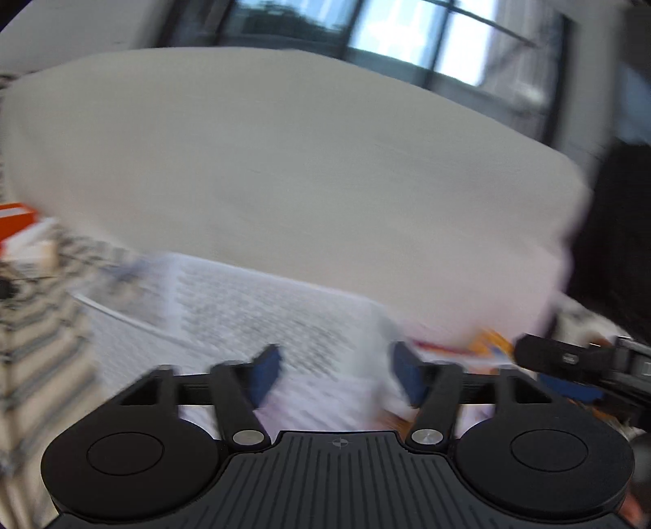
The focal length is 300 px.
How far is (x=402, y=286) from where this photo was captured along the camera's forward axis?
52.0cm

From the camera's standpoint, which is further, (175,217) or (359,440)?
(175,217)

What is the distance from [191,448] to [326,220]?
480 mm

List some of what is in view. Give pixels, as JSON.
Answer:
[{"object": "striped cloth", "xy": [36, 325]}, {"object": "white perforated basket", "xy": [260, 309]}, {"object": "orange box", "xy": [14, 217]}]

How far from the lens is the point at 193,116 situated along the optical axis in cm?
49.6

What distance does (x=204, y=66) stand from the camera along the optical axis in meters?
0.484

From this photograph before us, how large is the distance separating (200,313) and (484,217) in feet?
1.590

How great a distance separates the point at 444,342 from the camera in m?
0.526

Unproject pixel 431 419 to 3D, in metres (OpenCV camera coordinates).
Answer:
(0.024, 0.036, 0.067)

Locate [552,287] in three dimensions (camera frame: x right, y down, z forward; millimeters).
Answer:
(445, 25, 510)

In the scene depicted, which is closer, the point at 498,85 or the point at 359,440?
the point at 359,440

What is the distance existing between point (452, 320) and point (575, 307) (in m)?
0.299

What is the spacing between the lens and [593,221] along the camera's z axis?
1.606ft

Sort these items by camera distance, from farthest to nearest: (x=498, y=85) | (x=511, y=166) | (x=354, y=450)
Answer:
(x=498, y=85)
(x=511, y=166)
(x=354, y=450)

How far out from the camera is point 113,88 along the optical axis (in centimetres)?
47.9

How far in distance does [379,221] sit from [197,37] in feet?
4.995

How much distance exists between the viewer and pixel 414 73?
115.0 centimetres

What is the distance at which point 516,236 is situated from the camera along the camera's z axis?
49.5cm
